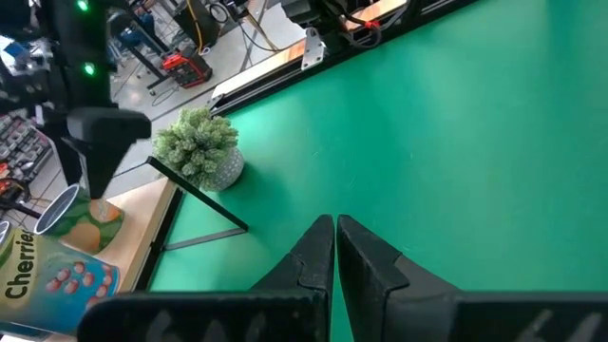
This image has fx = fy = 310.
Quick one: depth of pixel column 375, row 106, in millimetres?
485

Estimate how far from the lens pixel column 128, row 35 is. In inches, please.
176.3

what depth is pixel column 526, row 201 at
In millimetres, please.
292

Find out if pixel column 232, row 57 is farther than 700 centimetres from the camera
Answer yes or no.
no

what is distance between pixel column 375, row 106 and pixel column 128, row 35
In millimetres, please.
5206

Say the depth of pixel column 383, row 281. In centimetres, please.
6.1

